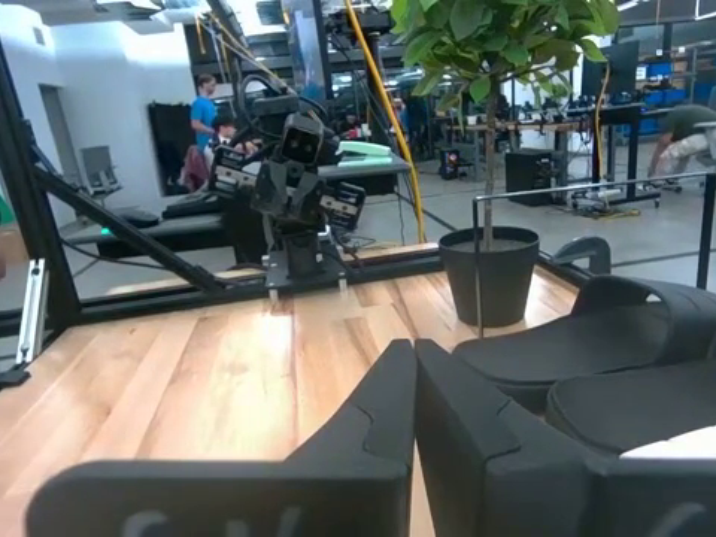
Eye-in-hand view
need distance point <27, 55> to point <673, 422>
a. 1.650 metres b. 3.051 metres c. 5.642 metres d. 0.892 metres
c.

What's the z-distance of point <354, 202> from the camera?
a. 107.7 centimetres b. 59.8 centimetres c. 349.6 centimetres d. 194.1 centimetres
b.

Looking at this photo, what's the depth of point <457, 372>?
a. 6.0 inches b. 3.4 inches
b.

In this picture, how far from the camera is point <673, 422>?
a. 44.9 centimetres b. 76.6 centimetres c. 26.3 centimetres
c.

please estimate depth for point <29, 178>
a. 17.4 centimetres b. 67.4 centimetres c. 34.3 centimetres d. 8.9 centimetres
b.

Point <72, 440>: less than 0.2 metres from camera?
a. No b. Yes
a.

